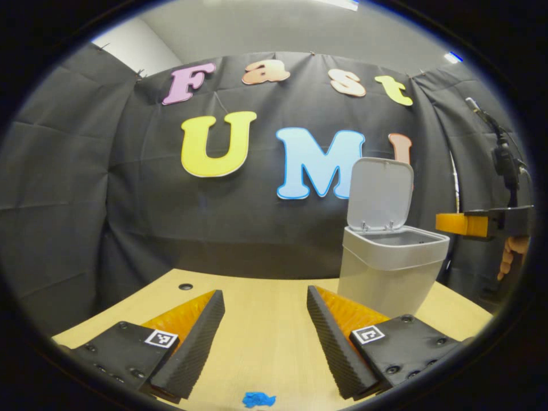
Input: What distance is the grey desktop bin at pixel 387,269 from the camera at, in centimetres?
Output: 25.9
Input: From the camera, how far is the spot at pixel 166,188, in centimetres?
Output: 69.6
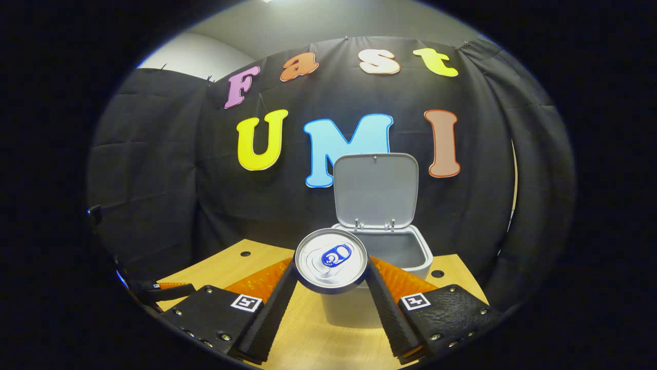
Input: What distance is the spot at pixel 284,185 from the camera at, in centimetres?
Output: 66.8
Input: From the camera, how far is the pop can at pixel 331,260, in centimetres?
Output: 12.2
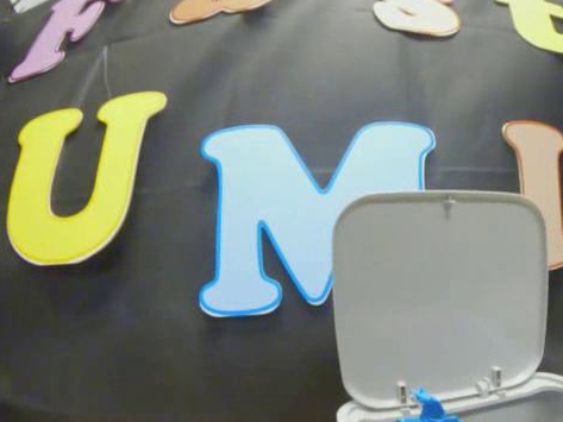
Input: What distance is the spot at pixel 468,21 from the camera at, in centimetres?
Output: 71.9
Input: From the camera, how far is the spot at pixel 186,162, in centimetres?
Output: 61.4
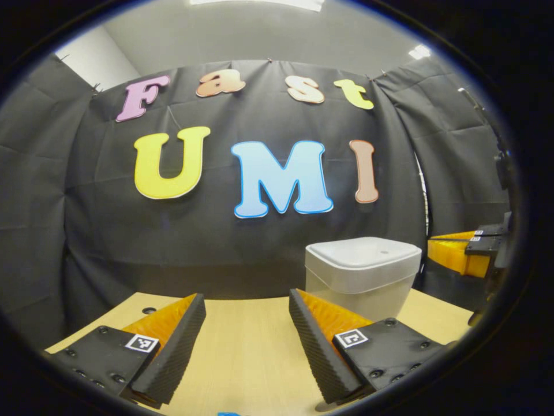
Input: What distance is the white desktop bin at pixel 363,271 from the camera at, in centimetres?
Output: 25.7
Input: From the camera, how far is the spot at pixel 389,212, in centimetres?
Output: 77.8
